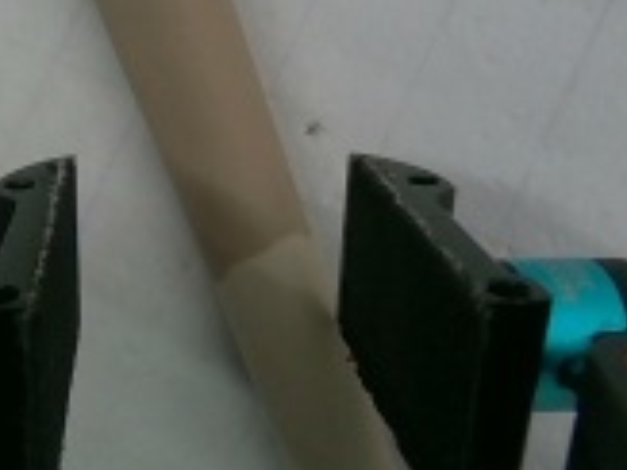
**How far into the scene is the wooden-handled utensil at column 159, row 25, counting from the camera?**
Looks like 12.8 centimeters.

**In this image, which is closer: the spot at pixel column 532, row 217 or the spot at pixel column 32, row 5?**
The spot at pixel column 532, row 217, it seems.

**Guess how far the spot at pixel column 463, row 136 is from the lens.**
Roughly 12.5 centimeters.

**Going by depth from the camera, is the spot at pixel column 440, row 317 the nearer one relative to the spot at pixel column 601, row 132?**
yes

